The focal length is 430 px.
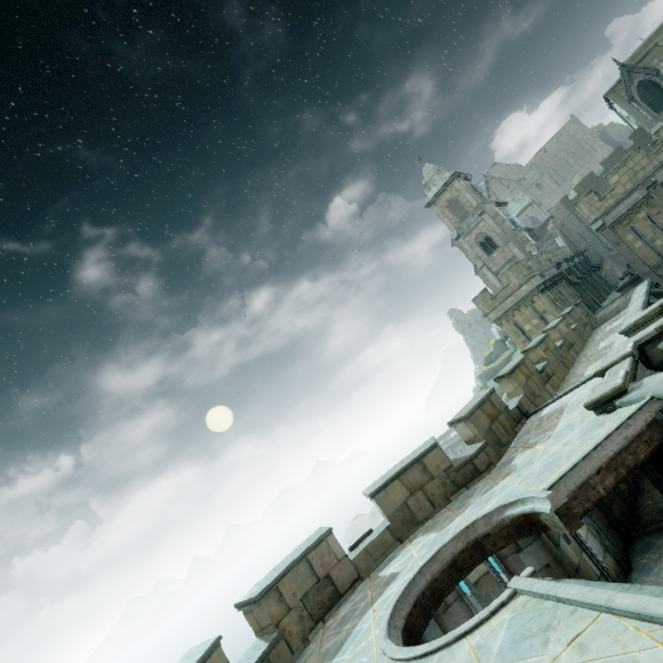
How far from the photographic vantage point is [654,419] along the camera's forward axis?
7035 millimetres

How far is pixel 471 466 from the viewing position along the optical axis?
10889 millimetres

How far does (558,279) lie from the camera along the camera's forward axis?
3057 centimetres

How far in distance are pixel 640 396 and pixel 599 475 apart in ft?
6.03

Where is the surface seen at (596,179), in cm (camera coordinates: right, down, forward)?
(2703, -1543, 4066)

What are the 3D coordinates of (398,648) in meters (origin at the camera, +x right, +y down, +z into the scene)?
(0.95, 4.32, 5.89)

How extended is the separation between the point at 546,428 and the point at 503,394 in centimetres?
3496

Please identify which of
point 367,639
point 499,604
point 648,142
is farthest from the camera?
point 648,142

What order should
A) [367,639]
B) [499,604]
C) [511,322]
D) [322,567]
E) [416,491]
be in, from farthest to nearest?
[511,322] → [416,491] → [322,567] → [367,639] → [499,604]

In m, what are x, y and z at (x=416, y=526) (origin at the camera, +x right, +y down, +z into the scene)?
(2.25, 4.96, 10.91)

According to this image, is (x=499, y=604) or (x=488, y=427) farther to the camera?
(x=488, y=427)

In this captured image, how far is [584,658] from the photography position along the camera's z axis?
348 cm

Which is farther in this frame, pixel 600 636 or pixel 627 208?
pixel 627 208

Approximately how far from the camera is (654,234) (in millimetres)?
22534

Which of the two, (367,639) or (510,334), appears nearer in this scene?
(367,639)

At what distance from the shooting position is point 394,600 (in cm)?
756

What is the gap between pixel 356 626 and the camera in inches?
314

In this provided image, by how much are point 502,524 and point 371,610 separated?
2.94m

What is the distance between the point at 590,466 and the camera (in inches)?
273

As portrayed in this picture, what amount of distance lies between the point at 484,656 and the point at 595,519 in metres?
9.79

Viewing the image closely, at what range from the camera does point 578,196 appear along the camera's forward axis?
42054 millimetres

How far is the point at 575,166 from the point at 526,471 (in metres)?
79.9

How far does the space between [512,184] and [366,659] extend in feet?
273
